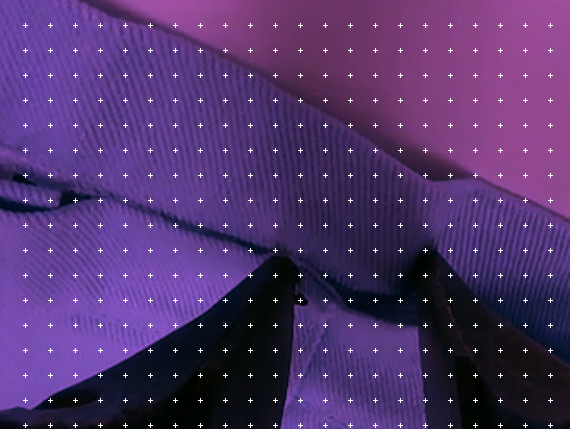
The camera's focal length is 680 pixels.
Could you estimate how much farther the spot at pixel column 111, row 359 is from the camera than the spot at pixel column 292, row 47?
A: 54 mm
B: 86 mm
A
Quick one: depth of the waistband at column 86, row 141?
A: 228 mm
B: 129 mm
B
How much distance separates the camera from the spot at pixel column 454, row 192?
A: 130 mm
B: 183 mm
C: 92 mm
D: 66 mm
A
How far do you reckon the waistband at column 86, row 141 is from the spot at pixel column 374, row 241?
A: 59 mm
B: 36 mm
A
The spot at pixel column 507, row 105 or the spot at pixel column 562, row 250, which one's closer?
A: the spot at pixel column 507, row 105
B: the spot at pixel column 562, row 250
A
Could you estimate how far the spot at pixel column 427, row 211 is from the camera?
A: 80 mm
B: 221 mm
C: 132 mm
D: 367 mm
C
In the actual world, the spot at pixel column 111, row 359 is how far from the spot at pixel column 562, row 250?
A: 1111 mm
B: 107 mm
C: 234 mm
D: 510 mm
B
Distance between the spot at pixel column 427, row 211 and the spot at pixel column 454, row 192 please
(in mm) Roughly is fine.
7 mm.
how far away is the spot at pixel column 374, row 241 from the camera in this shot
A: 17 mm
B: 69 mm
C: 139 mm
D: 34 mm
C
